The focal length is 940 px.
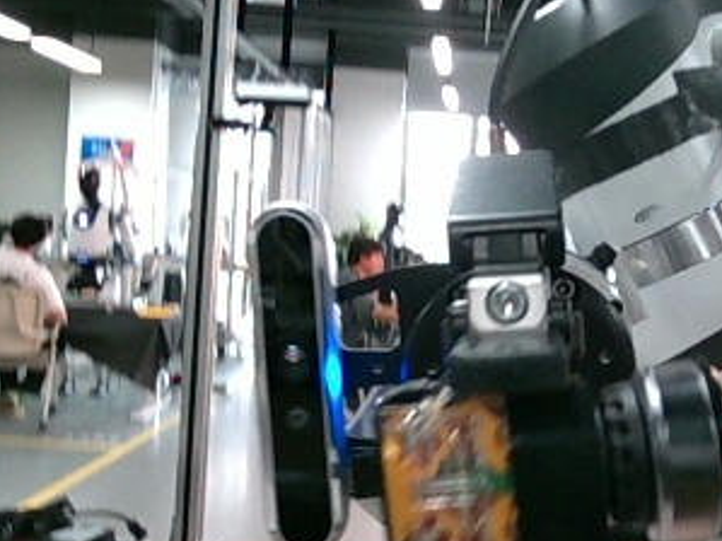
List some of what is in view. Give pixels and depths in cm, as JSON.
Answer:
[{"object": "switch", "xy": [447, 484], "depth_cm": 23.2}]

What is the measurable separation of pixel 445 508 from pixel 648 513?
5.2 cm

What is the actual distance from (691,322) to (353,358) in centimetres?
16.9

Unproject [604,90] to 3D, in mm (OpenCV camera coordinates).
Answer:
(106, -78, 396)

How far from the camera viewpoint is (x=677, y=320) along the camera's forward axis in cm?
36.9

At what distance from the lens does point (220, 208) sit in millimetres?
1551

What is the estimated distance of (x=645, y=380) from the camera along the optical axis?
247 millimetres

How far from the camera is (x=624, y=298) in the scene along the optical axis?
37.9cm

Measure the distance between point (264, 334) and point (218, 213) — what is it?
1.31 metres

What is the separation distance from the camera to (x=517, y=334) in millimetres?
231

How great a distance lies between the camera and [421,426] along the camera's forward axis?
235 millimetres

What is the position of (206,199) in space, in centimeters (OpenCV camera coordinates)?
(-24.1, -11.3, 153.7)

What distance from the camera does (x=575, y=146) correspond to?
15.80 inches

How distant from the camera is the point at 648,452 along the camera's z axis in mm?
231

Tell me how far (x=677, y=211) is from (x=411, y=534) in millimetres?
207
